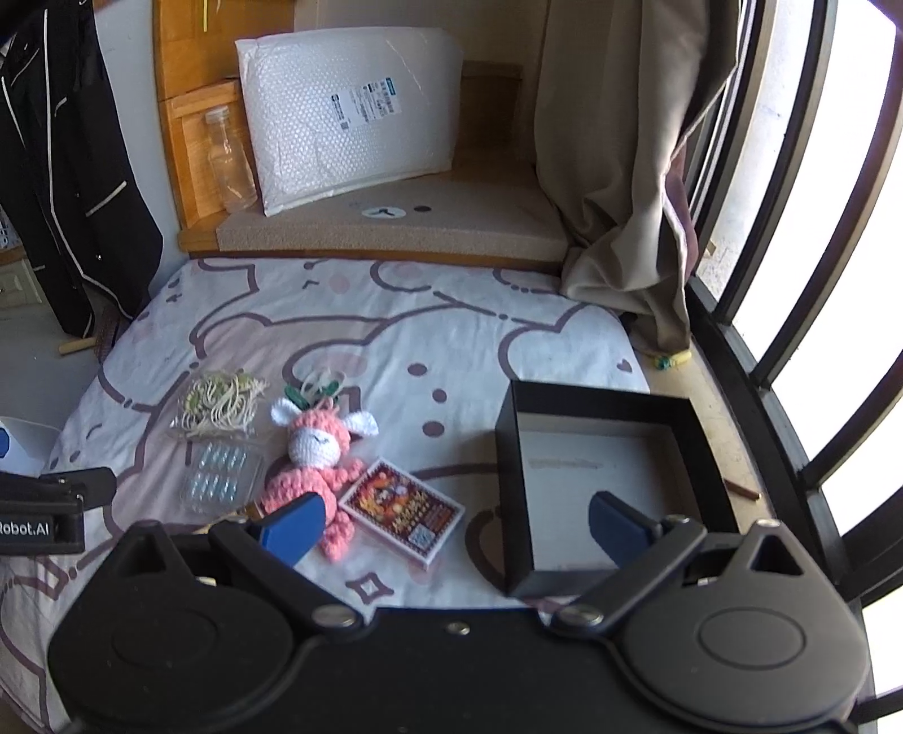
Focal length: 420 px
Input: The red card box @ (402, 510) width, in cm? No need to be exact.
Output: 6 cm
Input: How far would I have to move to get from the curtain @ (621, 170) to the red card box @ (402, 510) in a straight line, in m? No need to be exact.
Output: 0.48 m
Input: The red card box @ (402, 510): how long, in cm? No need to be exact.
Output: 9 cm
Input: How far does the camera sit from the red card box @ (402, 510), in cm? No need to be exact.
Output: 33 cm
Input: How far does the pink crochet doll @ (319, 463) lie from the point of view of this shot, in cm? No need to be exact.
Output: 33 cm
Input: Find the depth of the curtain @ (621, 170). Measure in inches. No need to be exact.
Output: 18 in
